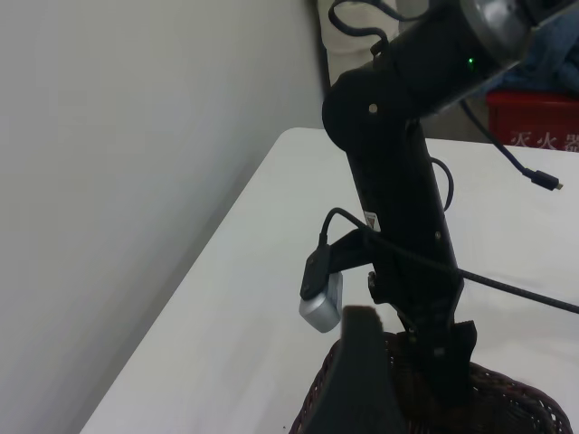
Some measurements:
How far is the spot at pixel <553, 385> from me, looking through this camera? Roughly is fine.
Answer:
Roughly 59 cm from the viewpoint.
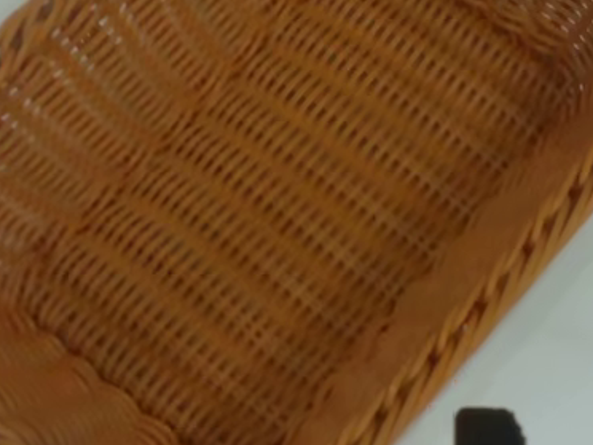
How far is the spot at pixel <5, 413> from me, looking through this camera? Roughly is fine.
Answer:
Roughly 33 cm from the viewpoint.
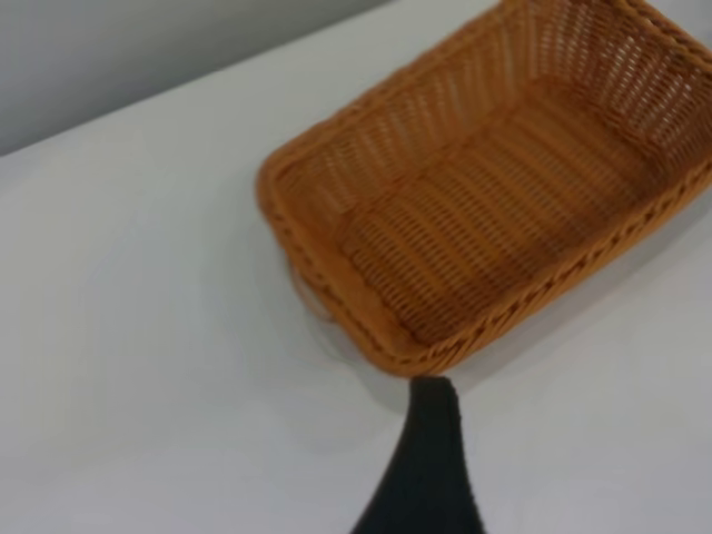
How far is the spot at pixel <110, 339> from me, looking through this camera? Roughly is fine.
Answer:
Roughly 53 cm from the viewpoint.
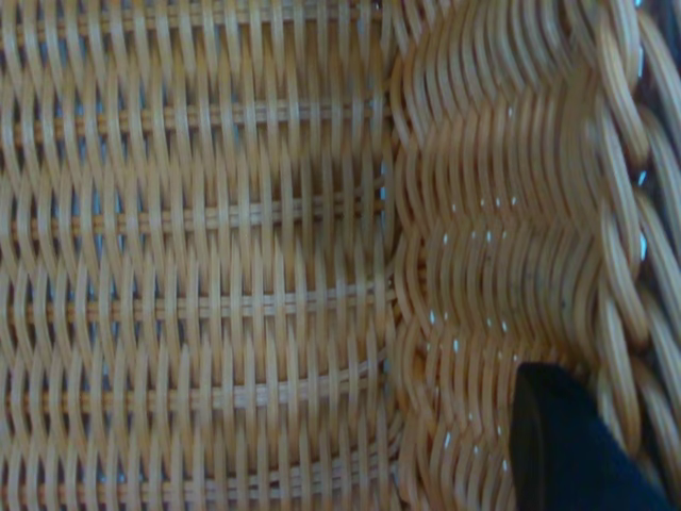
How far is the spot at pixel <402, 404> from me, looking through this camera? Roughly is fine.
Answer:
Roughly 18 cm from the viewpoint.
